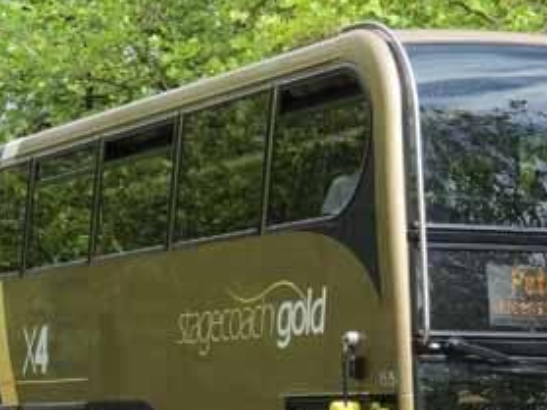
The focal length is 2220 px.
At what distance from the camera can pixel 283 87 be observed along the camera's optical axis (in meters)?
13.2

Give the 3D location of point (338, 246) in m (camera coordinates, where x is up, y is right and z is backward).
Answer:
(-0.22, 0.35, -12.14)

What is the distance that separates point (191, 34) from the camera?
2610 cm

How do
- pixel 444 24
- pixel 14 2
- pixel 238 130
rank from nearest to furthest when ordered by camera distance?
pixel 238 130 → pixel 444 24 → pixel 14 2

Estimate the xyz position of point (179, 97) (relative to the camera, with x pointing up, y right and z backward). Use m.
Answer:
(0.71, -0.62, -14.81)

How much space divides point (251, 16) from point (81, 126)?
8629 millimetres

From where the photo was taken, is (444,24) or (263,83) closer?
(263,83)

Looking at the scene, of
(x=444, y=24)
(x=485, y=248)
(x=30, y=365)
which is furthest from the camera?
(x=444, y=24)

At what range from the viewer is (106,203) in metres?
15.8

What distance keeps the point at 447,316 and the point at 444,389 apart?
38cm

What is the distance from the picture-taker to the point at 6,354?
57.0 ft

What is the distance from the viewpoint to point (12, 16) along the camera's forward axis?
86.0 ft

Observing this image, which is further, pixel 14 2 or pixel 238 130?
pixel 14 2

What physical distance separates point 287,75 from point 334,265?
1.51 meters

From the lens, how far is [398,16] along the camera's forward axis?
69.8 ft

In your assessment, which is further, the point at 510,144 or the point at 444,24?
the point at 444,24

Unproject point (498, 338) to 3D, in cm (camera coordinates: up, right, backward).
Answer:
(-69, 117, -1150)

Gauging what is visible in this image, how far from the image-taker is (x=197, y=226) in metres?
14.2

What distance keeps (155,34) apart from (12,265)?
916cm

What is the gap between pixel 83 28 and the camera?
2590 cm

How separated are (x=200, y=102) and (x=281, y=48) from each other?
7.21m

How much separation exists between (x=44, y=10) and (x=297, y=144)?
13799 mm

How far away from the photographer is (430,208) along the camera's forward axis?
38.0ft
